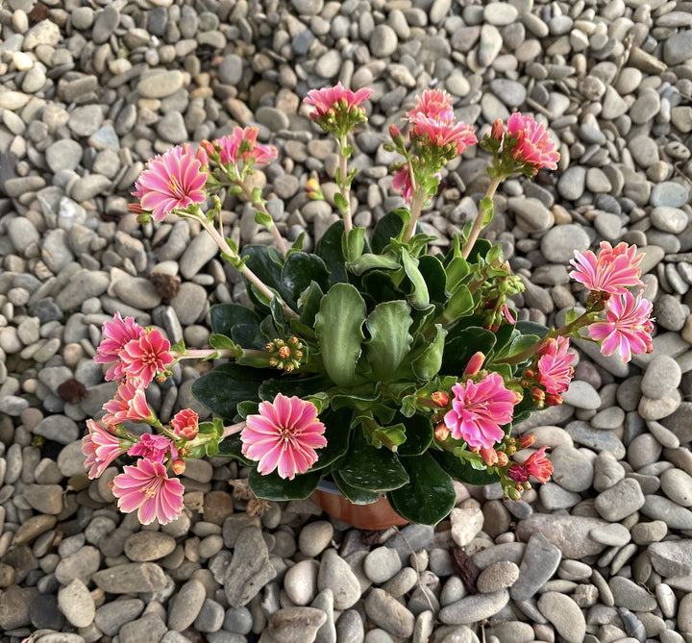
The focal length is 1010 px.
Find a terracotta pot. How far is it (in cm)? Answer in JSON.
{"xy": [356, 511], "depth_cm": 59.3}
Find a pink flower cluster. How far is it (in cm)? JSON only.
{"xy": [132, 406], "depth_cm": 45.6}
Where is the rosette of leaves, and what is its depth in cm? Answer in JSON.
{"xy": [368, 359], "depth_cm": 52.4}
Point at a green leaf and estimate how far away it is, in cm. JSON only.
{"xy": [340, 332], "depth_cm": 50.0}
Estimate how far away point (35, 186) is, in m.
0.755
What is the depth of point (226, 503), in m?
0.632
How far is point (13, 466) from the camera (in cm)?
63.8
